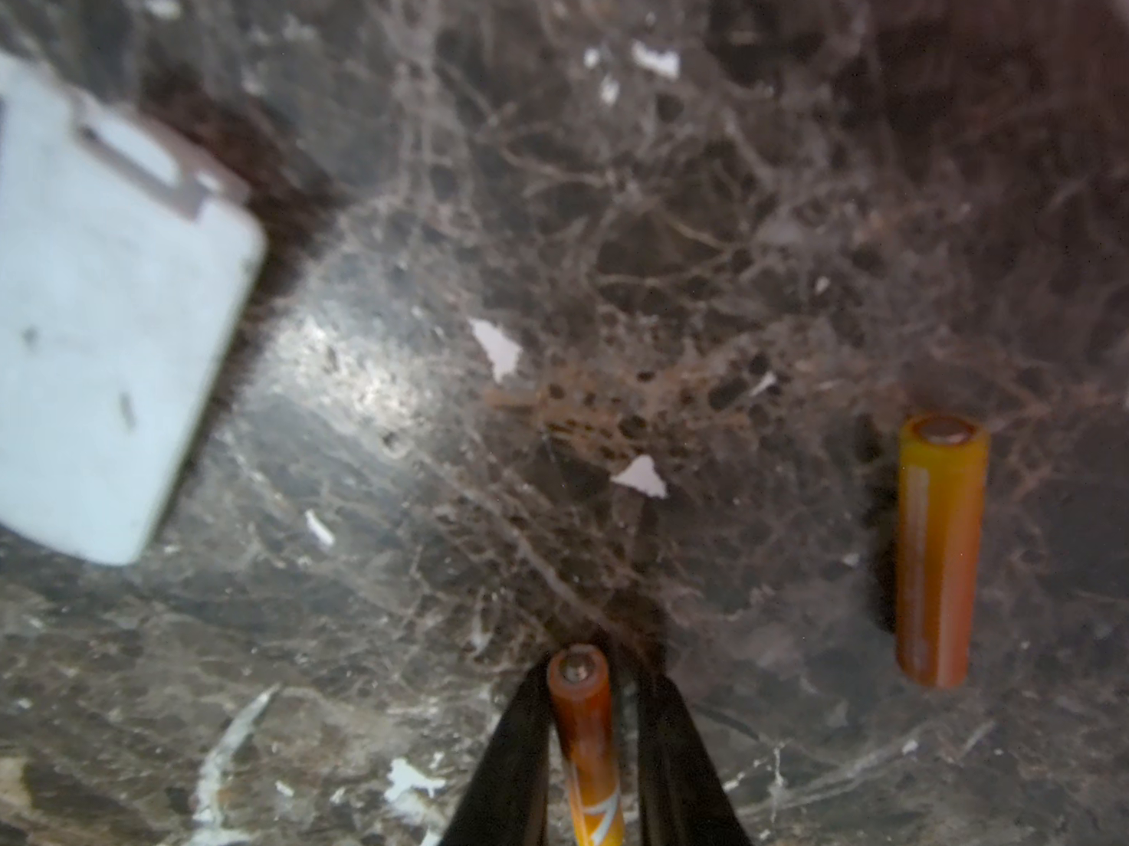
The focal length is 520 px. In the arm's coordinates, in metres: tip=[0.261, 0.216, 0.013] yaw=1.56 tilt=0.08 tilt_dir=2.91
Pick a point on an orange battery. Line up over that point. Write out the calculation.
Orange battery: pixel (942, 442)
Going straight down, the gripper lands at: (585, 707)
Error right in the image ≈ 0.047 m
Error up in the image ≈ 0.054 m
Image right, in the arm's axes = (cos(yaw), sin(yaw)) = (cos(1.56), sin(1.56)) = (0.011, 1.000)
Image up, in the arm's axes = (-sin(yaw), cos(yaw)) = (-1.000, 0.011)
Move = error right × image right + error up × image up = 0.047 × (0.011, 1.000) + 0.054 × (-1.000, 0.011) = (-0.053, 0.048) m
New position = tip + move = (0.261, 0.216) + (-0.053, 0.048) = (0.208, 0.264) m
Length of the move = √((-0.053)² + 0.048²) = 0.072 m
Lined up before moving (within 0.02 m)? 0.072 ≥ 0.02, so no
